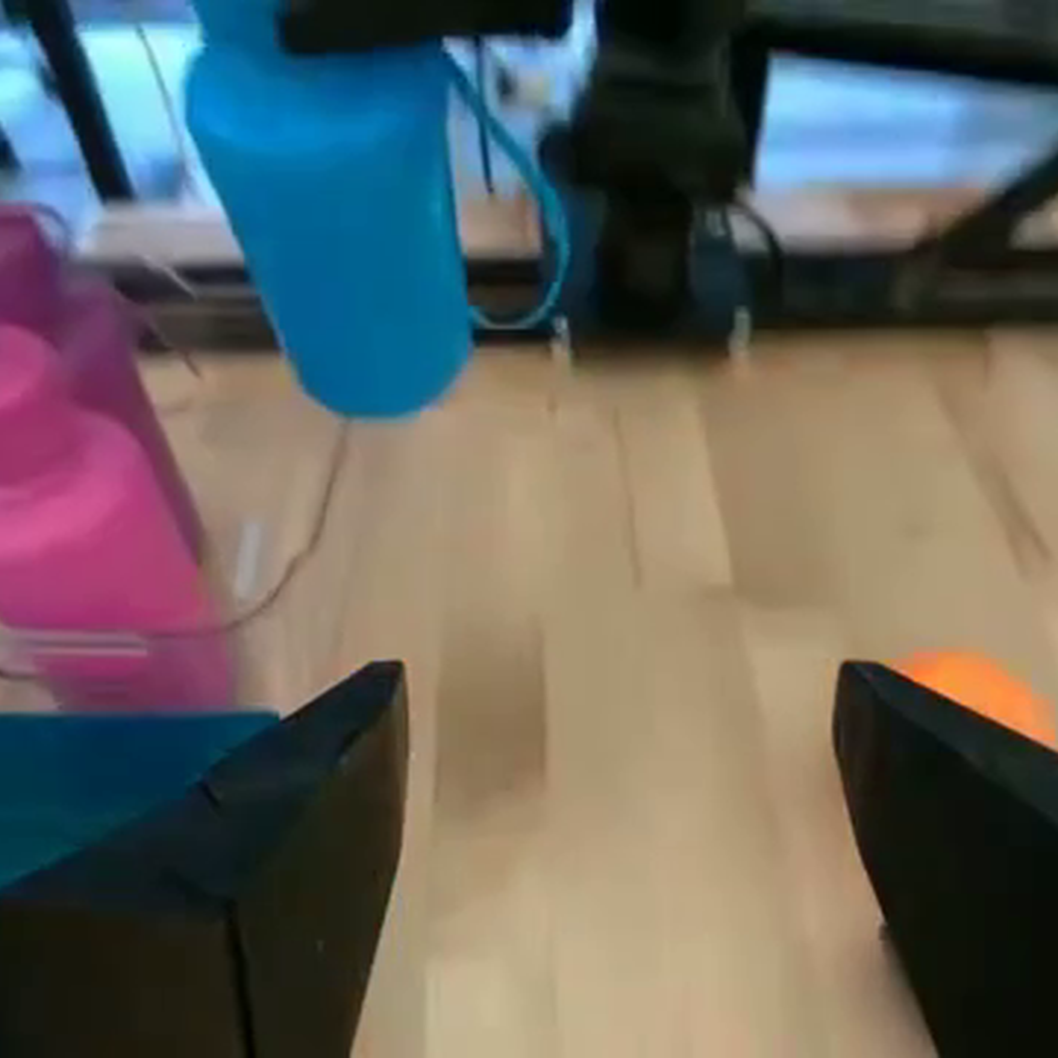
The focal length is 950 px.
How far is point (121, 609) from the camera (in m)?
0.336
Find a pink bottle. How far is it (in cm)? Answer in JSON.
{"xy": [48, 518], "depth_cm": 30.7}
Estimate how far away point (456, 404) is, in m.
0.551
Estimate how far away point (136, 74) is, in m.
2.695
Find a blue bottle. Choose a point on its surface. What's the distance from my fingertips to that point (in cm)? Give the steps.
Where the fingertips would meet: at (611, 703), depth ~ 11.0 cm
Blue bottle: at (321, 130), depth ~ 25.5 cm
Forward = object depth - fingertip depth = 25.5 - 11.0 = 14.5 cm
Right of the fingertips ~ -6.4 cm
Down from the fingertips ~ -12.8 cm
Straight-line distance = sqrt(forward**2 + right**2 + down**2) = sqrt(14.5**2 + (-6.4)**2 + (-12.8)**2) = 20.4 cm
